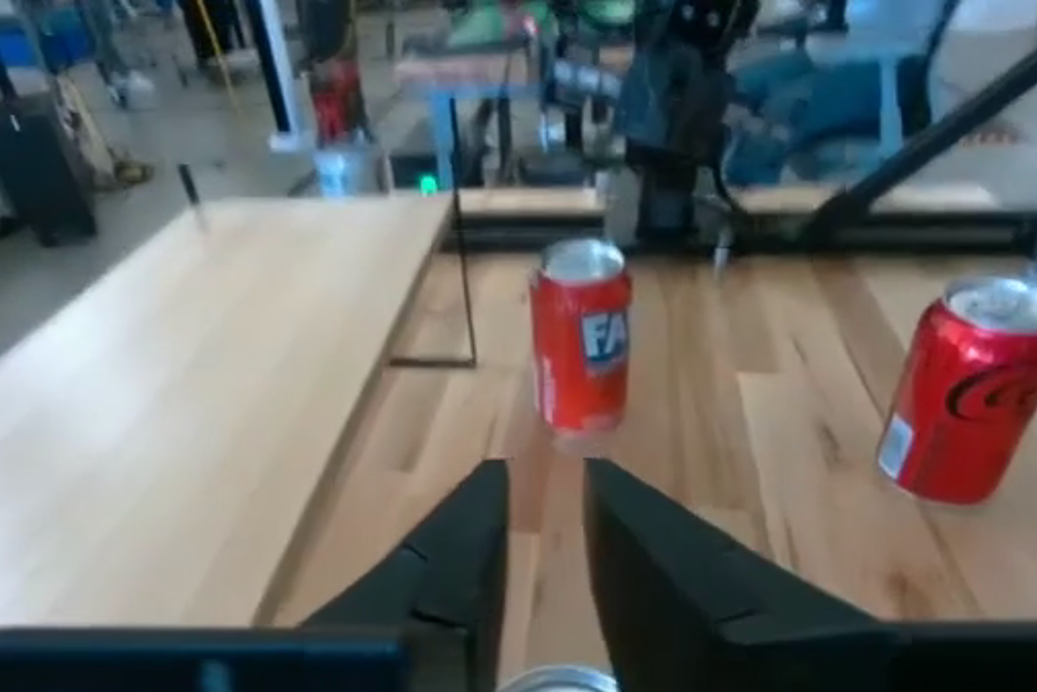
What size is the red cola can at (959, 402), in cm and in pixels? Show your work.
True span ≈ 13.2 cm
Edge pixels: (914, 494), (1021, 279)
Span in the image = sqrt((1021 - 914)^2 + (494 - 279)^2) = 240 px
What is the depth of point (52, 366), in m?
0.324
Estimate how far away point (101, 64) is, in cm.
479.1
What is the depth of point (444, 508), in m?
0.085
